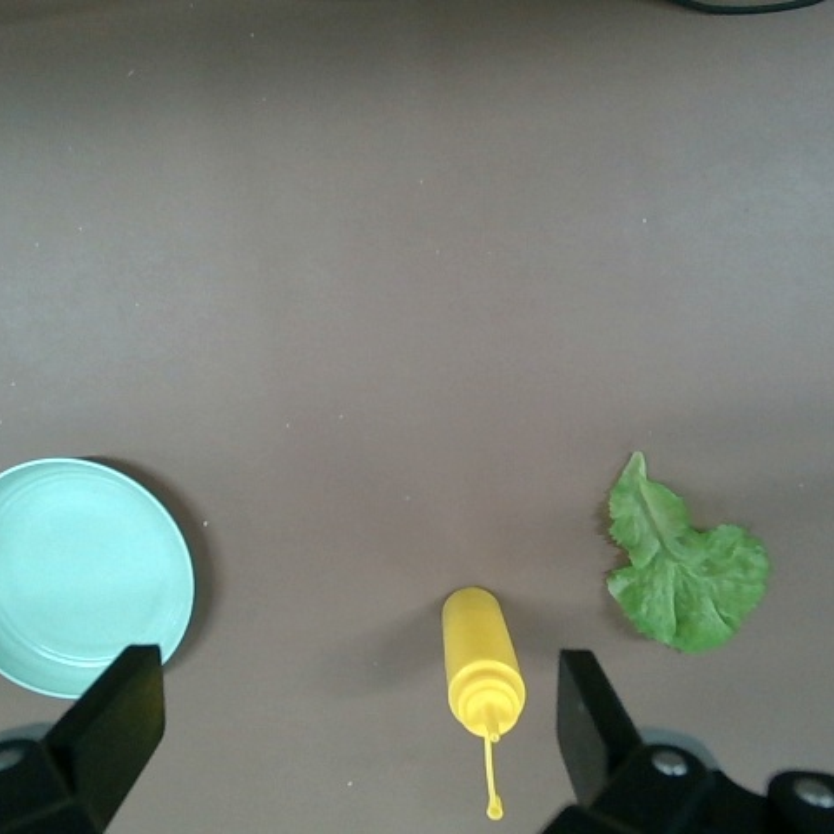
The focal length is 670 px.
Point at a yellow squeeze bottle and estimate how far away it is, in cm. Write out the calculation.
Location: (482, 668)
Opposite edges: (451, 706), (523, 699)
Apparent size = sqrt((523 - 451)^2 + (706 - 699)^2) = 72 px
Physical size: about 4.5 cm
Depth = focal length * physical size / apparent size = 670 * 4.5 / 72 = 41.9 cm
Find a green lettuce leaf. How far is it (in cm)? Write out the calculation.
Location: (690, 582)
Opposite edges: (611, 521), (742, 618)
Apparent size = sqrt((742 - 611)^2 + (618 - 521)^2) = 163 px
Physical size: about 13.6 cm
Depth = focal length * physical size / apparent size = 670 * 13.6 / 163 = 55.9 cm
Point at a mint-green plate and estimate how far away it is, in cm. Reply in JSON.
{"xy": [68, 560], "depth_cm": 54.4}
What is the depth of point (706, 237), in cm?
50.9
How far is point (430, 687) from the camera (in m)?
0.560
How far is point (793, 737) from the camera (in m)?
0.560
